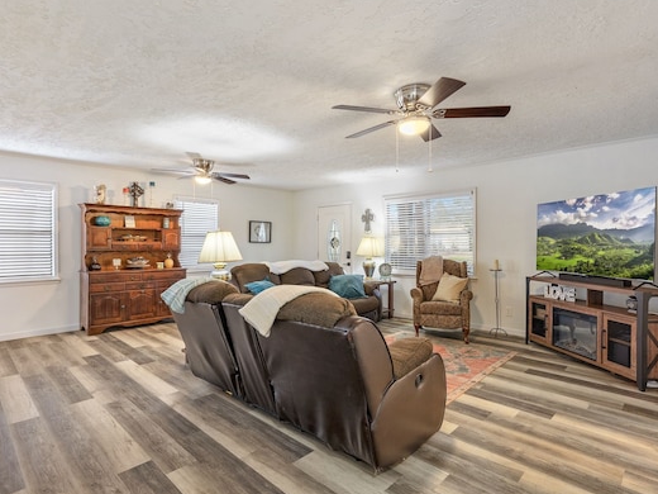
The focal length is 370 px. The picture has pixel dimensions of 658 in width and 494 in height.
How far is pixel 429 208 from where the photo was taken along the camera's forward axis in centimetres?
591

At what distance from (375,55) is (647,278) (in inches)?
130

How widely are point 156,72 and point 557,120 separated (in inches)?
139

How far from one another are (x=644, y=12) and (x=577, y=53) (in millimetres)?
420

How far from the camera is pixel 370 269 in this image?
6312mm

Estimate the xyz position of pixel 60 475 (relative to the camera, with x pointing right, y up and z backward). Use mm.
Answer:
(-1500, -1274, -2027)

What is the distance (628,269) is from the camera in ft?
11.8

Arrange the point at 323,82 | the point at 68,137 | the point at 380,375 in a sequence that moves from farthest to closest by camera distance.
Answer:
the point at 68,137 → the point at 323,82 → the point at 380,375

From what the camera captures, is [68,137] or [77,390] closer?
[77,390]

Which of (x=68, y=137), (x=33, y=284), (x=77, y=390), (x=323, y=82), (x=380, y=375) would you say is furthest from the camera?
(x=33, y=284)

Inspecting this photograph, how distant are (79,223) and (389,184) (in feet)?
16.1

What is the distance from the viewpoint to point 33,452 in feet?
7.35

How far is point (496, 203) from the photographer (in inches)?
205

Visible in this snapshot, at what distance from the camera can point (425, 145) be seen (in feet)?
14.1

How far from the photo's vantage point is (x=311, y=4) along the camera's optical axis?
1.81m

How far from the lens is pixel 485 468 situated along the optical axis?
211 centimetres

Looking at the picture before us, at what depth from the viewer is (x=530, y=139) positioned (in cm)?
415

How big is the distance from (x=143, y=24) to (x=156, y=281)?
437cm

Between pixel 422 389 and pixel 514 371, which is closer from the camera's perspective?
pixel 422 389

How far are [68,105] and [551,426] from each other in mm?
4537

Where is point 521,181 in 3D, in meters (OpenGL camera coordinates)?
(2.60, 0.88, -4.97)

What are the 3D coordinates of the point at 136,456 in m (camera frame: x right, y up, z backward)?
(-1.17, -1.27, -2.21)
